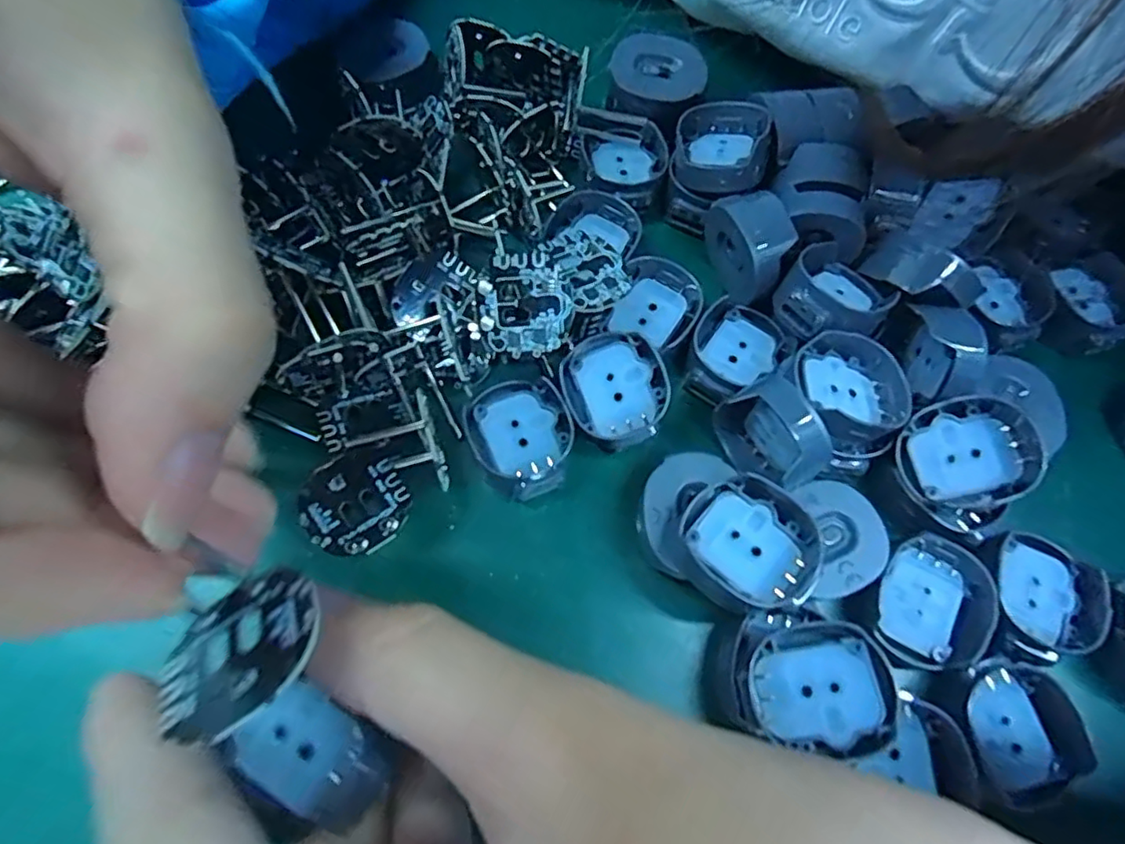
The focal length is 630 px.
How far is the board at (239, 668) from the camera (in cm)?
8.6
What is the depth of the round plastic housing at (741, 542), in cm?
13.4
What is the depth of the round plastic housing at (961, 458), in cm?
14.4
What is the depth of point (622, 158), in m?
0.184
